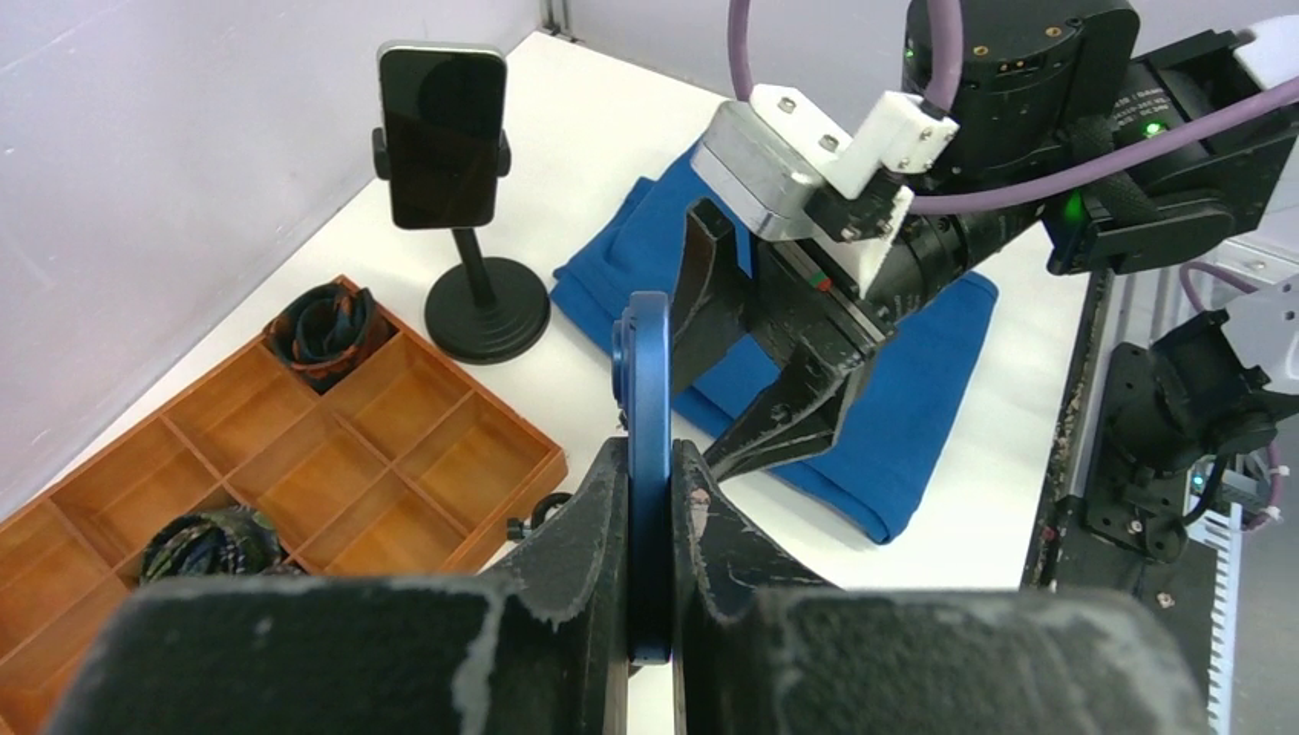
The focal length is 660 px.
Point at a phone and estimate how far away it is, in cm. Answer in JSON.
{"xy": [440, 77], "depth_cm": 37.4}
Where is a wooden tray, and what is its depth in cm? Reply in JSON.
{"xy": [389, 467], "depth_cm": 47.7}
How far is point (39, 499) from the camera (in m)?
0.456
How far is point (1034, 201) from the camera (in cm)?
27.5
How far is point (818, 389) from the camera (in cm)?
24.8
